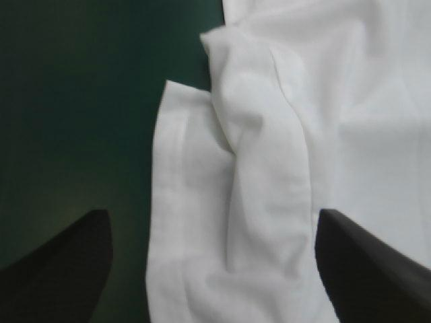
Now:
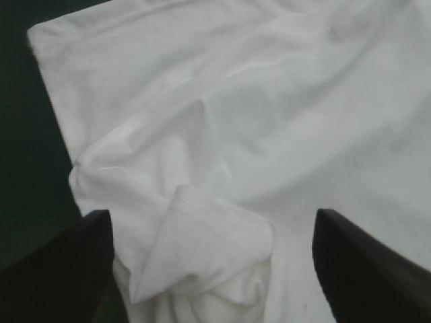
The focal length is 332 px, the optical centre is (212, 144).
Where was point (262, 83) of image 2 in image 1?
out of view
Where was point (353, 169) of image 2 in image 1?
out of view
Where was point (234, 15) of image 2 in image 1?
out of view
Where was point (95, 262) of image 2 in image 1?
on the gripper
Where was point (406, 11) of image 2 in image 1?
out of view
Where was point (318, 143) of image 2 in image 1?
out of view
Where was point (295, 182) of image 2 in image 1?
out of view
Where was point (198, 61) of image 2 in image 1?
out of view
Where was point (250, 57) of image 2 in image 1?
out of view
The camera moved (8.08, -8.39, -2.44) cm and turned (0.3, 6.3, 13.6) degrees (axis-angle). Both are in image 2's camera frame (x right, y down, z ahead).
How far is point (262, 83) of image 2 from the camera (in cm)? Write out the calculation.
Match in image 1: out of view, so can't triangulate
Depth by eye ≈ 28.2 cm
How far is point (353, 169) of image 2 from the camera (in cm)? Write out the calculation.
Match in image 1: out of view, so can't triangulate
Depth by eye ≈ 27.5 cm
